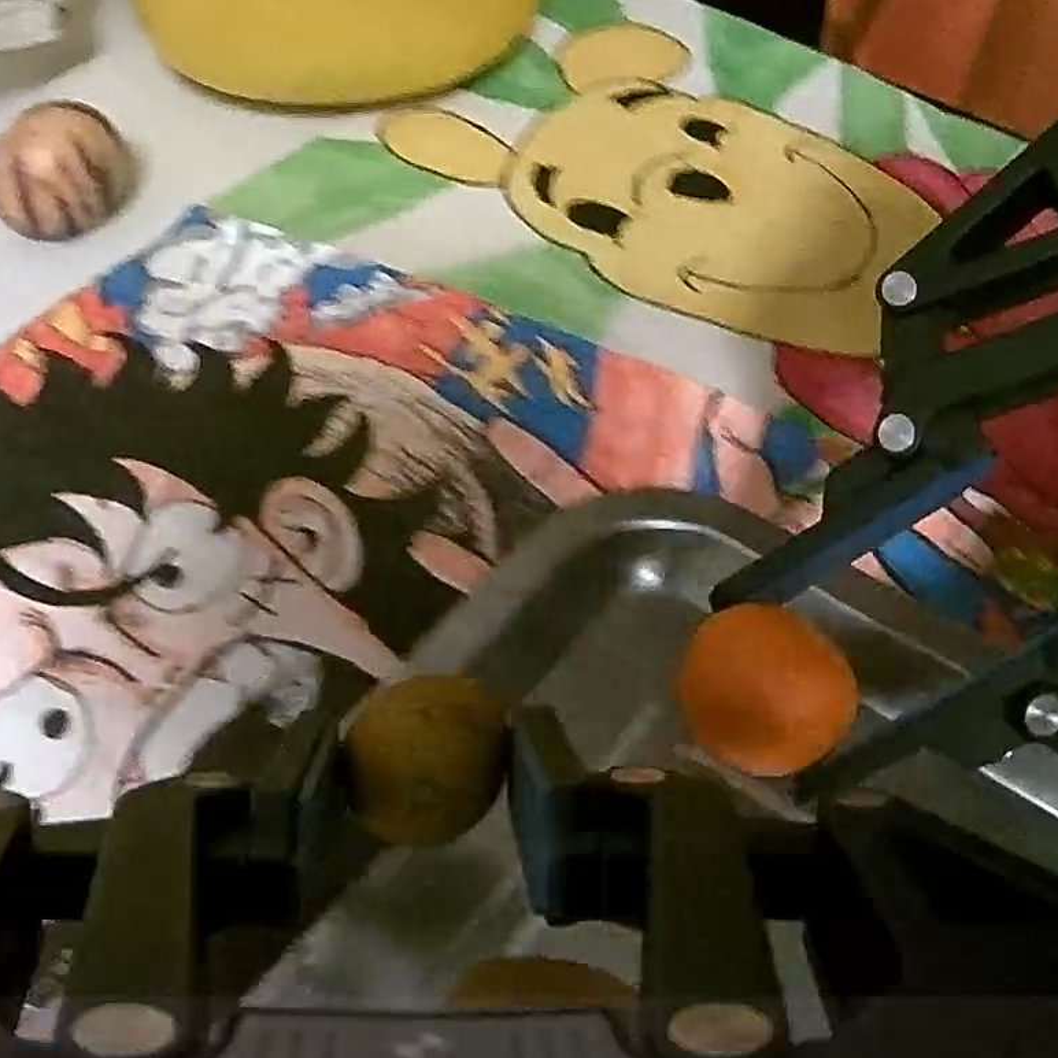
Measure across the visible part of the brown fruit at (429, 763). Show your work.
Real size ≈ 2.6 cm
Opposite edges: (425, 677), (433, 844)
Apparent size = √((433 - 425)² + (844 - 677)²) = 167 px
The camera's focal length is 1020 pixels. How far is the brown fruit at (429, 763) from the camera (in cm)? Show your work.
Depth = focal length × real size / apparent size = 1020 × 2.6 / 167 = 15.9 cm
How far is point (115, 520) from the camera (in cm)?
24.7
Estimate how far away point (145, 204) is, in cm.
34.8
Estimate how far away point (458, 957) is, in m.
0.176
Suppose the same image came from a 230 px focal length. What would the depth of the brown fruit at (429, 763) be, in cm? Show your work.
Depth = focal length × real size / apparent size = 230 × 2.6 / 167 = 3.6 cm
